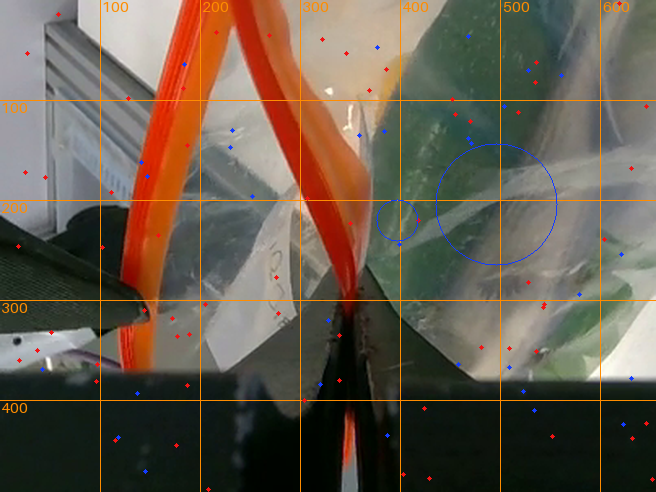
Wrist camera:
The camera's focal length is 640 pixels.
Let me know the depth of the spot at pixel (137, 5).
About 21.2 inches.
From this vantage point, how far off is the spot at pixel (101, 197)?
Close to 28.1 inches.
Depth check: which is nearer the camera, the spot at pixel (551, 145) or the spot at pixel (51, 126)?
The closer one is the spot at pixel (551, 145).
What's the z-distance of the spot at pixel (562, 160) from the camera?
Roughly 10.4 inches from the viewpoint.
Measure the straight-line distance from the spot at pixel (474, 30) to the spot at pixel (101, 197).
Straight line: 22.2 inches.
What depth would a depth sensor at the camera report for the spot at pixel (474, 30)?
Roughly 9.5 inches.
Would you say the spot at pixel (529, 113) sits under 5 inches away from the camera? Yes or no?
no
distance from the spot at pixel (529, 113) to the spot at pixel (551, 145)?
~0.7 inches
